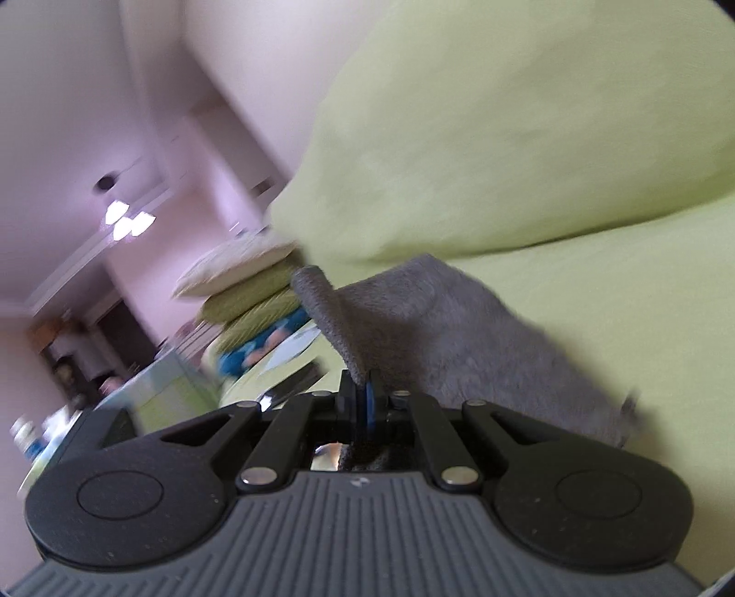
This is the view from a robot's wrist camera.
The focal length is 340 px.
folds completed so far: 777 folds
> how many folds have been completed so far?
777 folds have been completed so far.
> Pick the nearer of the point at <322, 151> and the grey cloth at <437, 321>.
The grey cloth at <437, 321> sits closer.
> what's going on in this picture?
a black gripper is up close to a grey cloth on a pale green sofa, with a stack of cushions and a room with ceiling lights blurred in the background.
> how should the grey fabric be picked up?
pinch a raised fold gently and lift it slowly so it doesn't slip or snag.
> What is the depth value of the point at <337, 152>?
Close to 2 feet.
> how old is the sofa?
can't tell from a photo
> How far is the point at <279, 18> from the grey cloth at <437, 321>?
That's roughly 4 feet.
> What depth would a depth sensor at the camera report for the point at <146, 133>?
I'd say 7 feet.
